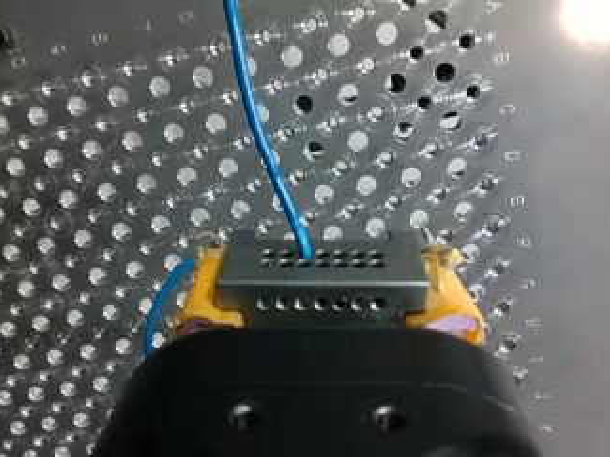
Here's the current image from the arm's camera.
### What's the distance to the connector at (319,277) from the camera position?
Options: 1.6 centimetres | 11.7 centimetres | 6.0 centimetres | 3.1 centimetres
11.7 centimetres

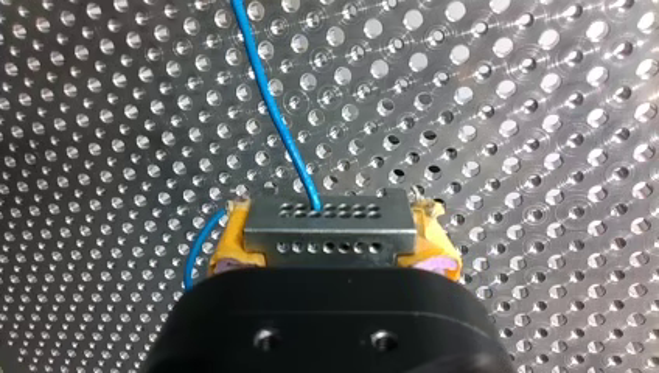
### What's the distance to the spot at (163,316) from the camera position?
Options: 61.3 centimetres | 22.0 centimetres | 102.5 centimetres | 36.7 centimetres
36.7 centimetres

